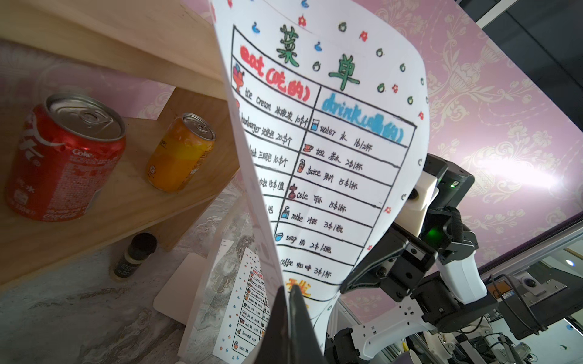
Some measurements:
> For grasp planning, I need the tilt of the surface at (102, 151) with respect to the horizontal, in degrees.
70
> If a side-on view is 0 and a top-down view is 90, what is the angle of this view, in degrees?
20
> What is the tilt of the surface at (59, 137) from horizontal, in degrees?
68
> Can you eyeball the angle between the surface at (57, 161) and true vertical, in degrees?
1
